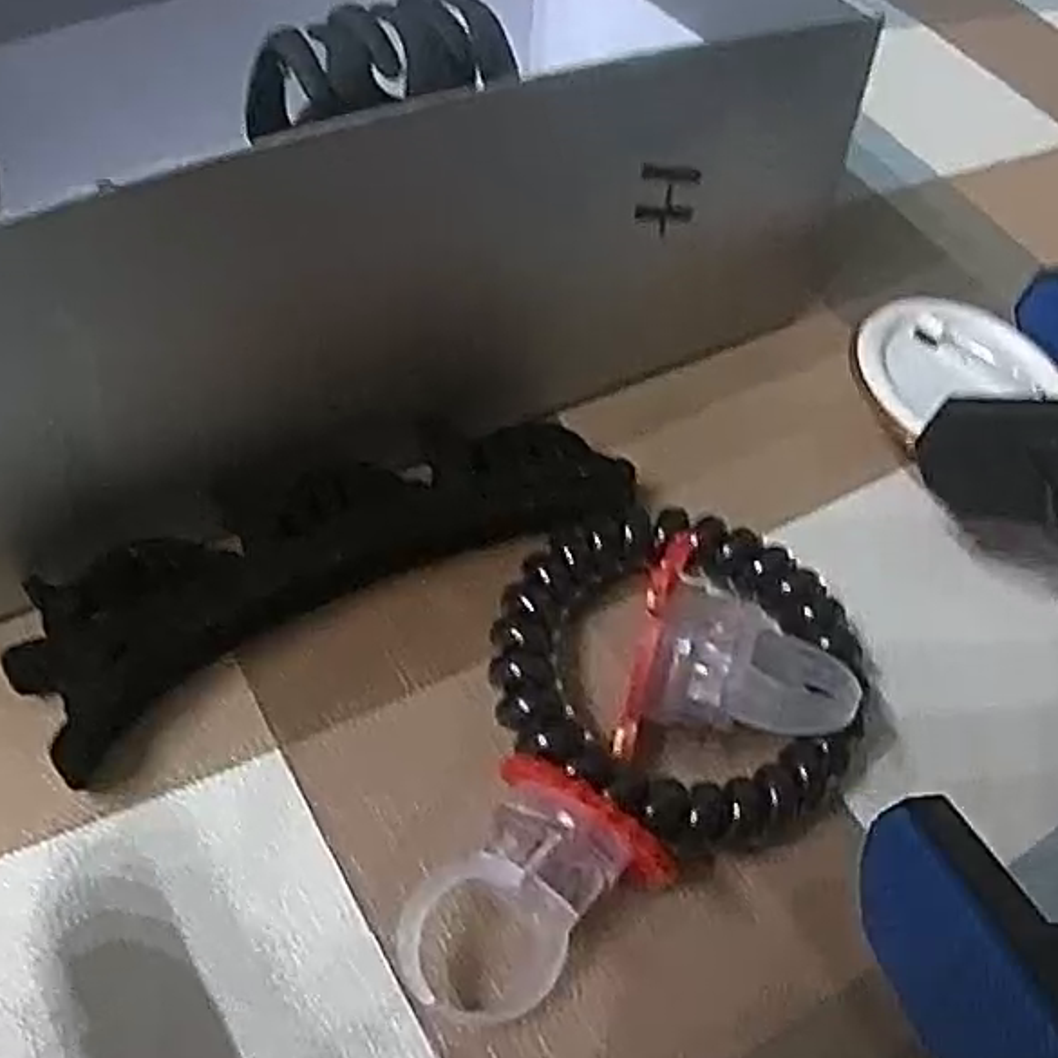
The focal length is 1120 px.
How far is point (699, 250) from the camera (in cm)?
16.8
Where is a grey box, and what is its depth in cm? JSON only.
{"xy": [179, 308], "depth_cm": 13.0}
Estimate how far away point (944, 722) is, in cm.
14.5
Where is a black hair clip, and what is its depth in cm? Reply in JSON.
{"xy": [160, 610], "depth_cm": 14.5}
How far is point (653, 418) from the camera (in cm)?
18.2
